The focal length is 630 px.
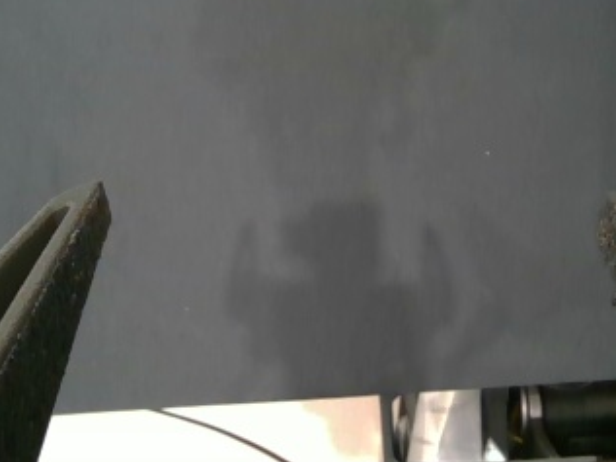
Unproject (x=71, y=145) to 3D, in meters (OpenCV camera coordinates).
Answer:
(-0.144, -0.052, 0.380)

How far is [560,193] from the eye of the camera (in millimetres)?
372

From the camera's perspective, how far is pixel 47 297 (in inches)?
3.69

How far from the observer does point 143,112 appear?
1.239ft

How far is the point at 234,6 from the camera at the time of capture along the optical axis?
0.371 m

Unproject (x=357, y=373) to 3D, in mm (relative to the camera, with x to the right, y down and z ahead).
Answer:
(30, 87, 387)

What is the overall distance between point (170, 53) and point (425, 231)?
0.185m

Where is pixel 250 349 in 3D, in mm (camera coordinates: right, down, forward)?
(-35, 73, 388)

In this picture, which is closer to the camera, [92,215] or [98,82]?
[92,215]

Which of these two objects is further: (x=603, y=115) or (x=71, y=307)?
(x=603, y=115)

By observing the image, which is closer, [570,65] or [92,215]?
[92,215]

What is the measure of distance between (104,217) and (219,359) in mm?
280

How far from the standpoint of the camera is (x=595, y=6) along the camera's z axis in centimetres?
36.3

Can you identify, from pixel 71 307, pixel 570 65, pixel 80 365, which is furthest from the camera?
pixel 80 365

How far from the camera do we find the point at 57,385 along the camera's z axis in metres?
0.098

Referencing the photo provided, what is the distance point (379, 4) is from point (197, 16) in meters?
0.107

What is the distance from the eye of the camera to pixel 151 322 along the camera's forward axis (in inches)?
15.31

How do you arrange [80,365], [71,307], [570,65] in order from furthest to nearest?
[80,365] → [570,65] → [71,307]

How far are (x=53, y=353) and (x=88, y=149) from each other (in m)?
0.307

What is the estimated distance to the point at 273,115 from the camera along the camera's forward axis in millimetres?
375

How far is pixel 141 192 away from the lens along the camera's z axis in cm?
38.2

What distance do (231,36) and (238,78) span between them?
2.6cm

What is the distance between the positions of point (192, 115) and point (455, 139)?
156 mm
